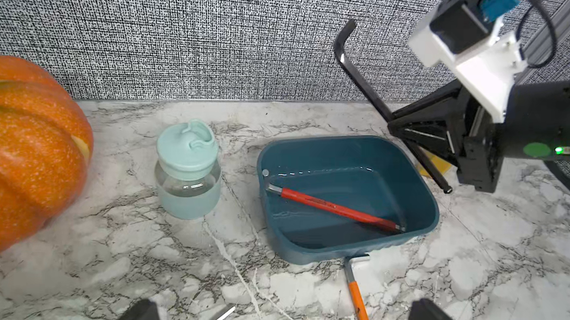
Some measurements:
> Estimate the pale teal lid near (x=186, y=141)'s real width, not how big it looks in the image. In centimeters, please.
6.2 cm
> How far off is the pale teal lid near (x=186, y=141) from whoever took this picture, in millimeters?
295 mm
